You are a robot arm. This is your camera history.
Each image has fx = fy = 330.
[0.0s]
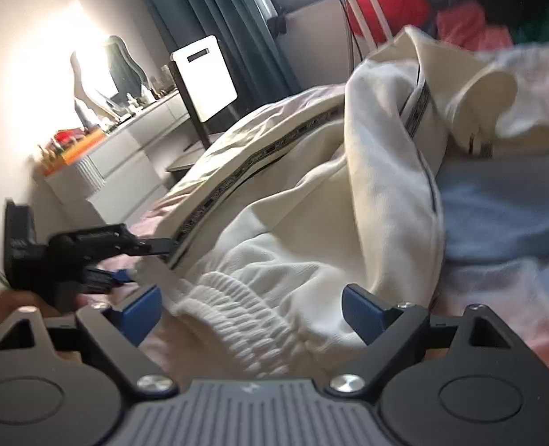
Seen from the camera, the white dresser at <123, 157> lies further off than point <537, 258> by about 4ft.
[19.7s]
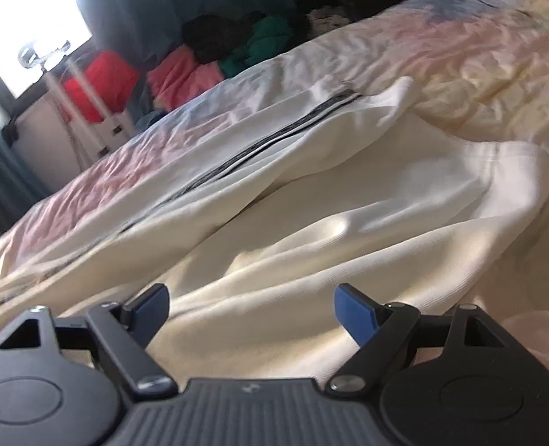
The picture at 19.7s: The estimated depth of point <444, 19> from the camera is 2ft.
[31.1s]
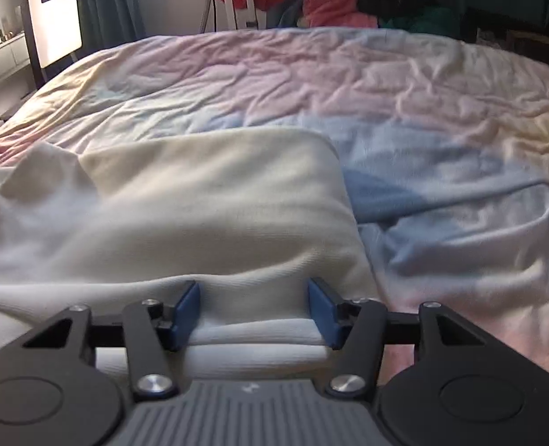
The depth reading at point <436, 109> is 1ft.
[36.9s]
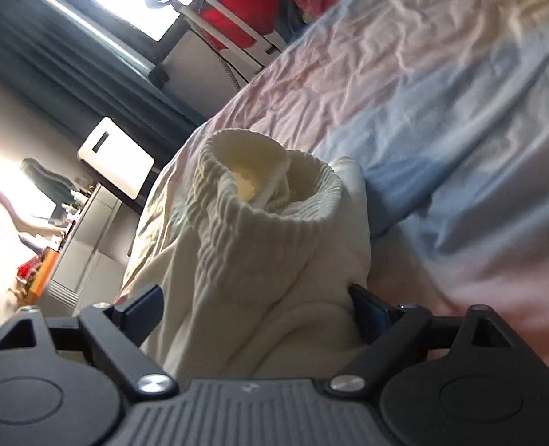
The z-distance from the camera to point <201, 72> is 6ft.
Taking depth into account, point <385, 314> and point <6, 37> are 9ft apart.
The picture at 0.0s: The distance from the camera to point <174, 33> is 6ft.
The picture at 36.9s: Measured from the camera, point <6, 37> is 5ft away.
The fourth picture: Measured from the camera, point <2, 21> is 4ft away.
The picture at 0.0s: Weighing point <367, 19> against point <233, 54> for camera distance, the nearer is point <367, 19>.
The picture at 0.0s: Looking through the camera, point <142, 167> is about 5ft away.
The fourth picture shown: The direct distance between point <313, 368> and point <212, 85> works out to 6ft.
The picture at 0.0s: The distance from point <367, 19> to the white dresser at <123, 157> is 4ft.
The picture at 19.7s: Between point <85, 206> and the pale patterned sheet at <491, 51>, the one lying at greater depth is point <85, 206>.
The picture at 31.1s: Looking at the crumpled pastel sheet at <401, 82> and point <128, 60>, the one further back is point <128, 60>.
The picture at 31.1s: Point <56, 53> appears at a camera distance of 4ft.
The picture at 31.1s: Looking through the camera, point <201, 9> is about 5ft away.
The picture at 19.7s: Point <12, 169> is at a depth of 5ft.
